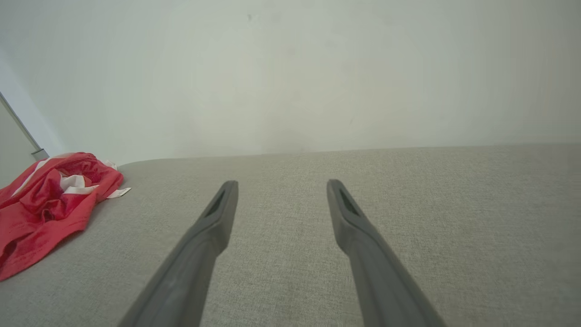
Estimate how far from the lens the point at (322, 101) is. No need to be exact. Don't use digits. Forty-eight centimetres
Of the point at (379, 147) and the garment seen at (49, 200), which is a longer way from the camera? The point at (379, 147)
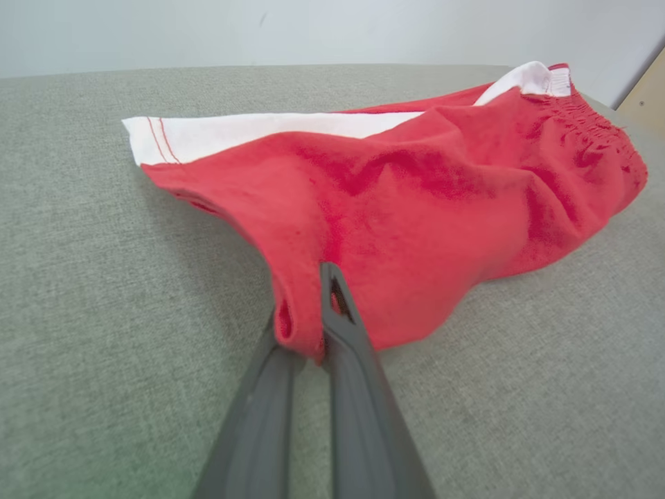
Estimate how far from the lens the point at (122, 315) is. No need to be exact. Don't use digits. Eleven centimetres
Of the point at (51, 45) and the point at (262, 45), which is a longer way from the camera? The point at (262, 45)
